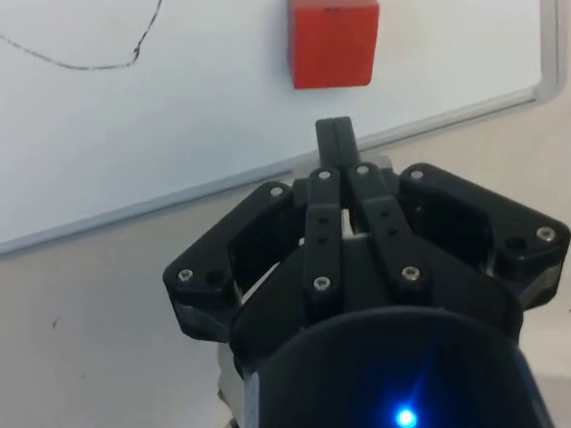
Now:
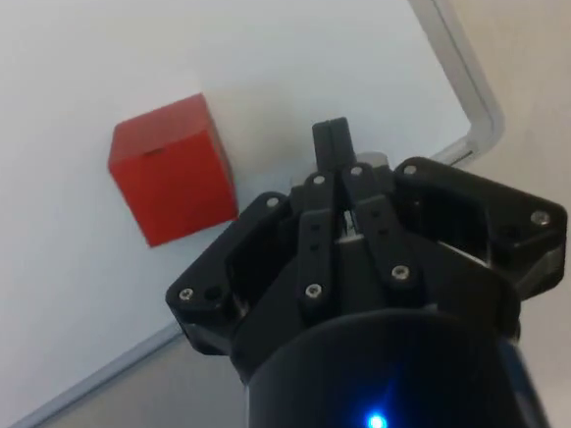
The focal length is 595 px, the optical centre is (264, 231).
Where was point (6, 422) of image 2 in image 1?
[81, 214]
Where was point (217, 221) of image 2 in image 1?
[353, 84]
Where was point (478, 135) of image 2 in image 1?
[542, 88]
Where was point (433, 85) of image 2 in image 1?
[530, 36]
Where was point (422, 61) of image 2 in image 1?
[530, 13]
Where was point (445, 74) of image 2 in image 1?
[542, 30]
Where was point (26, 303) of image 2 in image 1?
[148, 113]
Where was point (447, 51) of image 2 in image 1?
[550, 12]
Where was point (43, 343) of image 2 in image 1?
[145, 152]
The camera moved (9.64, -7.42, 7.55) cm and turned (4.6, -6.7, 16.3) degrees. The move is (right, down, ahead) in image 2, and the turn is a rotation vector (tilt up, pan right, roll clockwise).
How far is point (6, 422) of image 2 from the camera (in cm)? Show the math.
In image 1: (81, 214)
Lens distortion: small
With the camera's turn undone = (81, 214) rotated by (-4.6, 6.7, -16.3) degrees = (163, 302)
Disparity in x = 163 - 6 = 157 px
Pixels from centre = 163 - 264 = -101 px
Depth = (focal length × move right - pixels from centre × move ahead) / disparity = (595 × 9.64 - (-101) × 7.55) / 157 = (5735.8 - (-762.55)) / 157 = 6498.35 / 157 = 41.4 cm
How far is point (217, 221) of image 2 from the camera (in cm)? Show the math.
In image 1: (353, 84)
Lens distortion: small
With the camera's turn undone = (353, 84) rotated by (-4.6, 6.7, -16.3) degrees = (384, 102)
Disparity in x = 384 - 217 = 167 px
Pixels from centre = 384 - 264 = 120 px
Depth = (focal length × move right - pixels from centre × move ahead) / disparity = (595 × 9.64 - 120 × 7.55) / 167 = (5735.8 - 906) / 167 = 4829.8 / 167 = 28.9 cm
